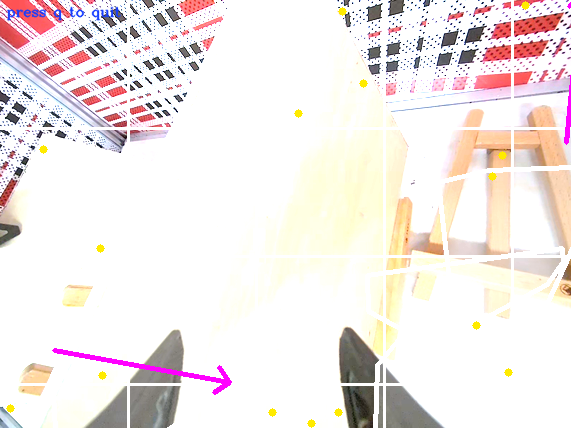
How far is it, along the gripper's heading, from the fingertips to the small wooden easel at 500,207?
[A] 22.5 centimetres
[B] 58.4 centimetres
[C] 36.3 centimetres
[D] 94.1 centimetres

[A]

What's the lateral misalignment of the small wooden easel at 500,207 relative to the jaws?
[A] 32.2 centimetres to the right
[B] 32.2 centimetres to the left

[A]

